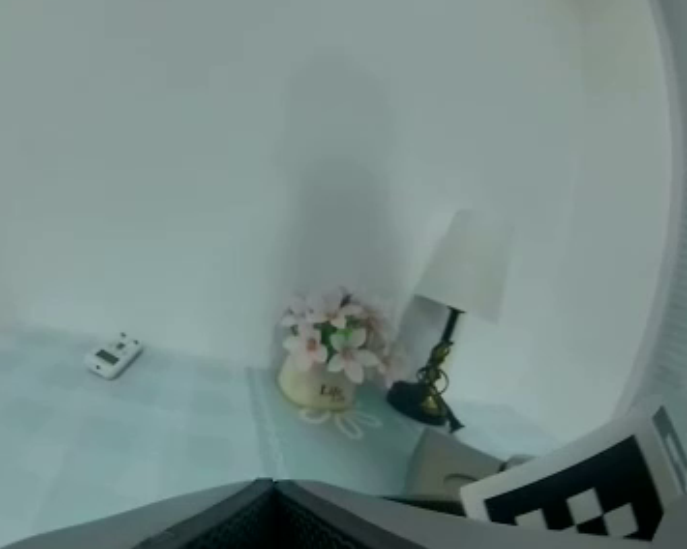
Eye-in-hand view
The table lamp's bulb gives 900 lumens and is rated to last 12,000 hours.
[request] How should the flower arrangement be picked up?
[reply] By its pot, not the petals.
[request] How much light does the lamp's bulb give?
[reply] The lamp's bulb gives 900 lumens.
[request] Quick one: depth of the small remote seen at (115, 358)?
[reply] 302 millimetres
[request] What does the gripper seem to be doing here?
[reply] It seems to be facing a tabletop, perhaps about to handle something there, but the exact task isn't clear.
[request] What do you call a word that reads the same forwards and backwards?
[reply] A palindrome
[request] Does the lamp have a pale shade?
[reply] Yes, the lamp has a pale shade.
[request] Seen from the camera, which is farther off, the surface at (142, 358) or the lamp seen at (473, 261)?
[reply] the lamp seen at (473, 261)
